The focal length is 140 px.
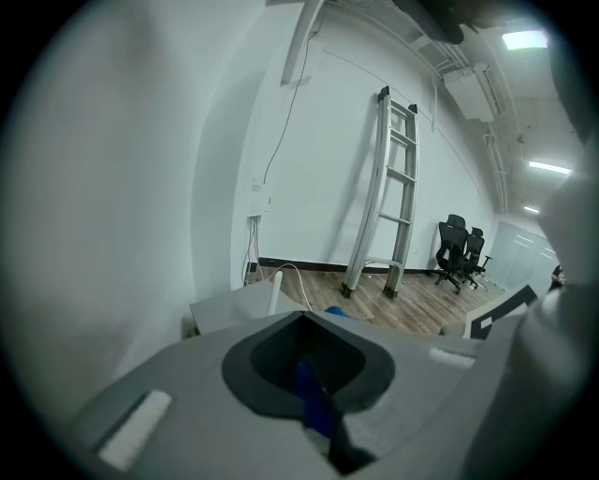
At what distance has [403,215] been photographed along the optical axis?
104.8 centimetres

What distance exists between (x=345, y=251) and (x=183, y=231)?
4.162ft

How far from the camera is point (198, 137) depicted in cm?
24.9

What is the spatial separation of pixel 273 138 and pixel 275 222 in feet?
2.072

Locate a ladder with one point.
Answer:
(383, 197)

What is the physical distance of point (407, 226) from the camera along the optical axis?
100.2 centimetres

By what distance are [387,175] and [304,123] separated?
78.2 centimetres

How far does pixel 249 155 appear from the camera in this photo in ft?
1.335

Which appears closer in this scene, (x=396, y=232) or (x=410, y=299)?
(x=410, y=299)

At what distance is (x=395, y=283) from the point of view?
1061 mm

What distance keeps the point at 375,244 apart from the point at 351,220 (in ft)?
1.248

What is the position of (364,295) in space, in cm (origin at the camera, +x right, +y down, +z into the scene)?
(52.2, 45.6, 106.2)

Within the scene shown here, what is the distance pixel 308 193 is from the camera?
3.545 ft

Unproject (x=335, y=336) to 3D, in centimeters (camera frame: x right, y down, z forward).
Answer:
(1.9, 5.2, 6.7)

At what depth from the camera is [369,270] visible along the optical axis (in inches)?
57.20

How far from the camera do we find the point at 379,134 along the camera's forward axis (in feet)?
2.989

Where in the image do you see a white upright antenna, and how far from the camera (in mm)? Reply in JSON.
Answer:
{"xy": [274, 292], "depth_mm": 216}

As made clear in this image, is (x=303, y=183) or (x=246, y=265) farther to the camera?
(x=303, y=183)
